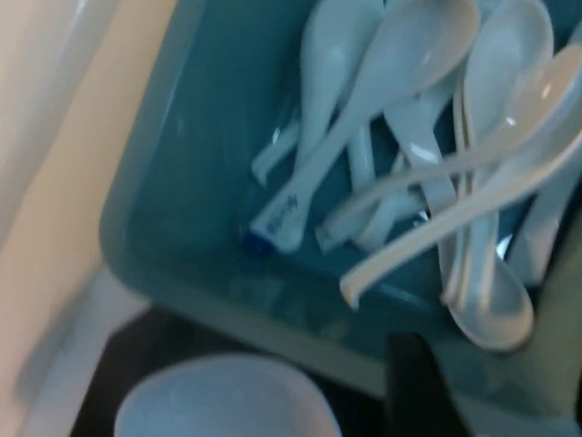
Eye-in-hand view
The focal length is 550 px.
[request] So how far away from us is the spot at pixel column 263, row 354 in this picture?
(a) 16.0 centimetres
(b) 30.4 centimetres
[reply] b
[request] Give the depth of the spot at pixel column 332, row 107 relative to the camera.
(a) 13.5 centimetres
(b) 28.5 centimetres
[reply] b
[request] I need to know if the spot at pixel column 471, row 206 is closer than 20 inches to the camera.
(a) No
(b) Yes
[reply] b
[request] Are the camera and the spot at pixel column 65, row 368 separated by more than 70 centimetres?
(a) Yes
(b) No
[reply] b
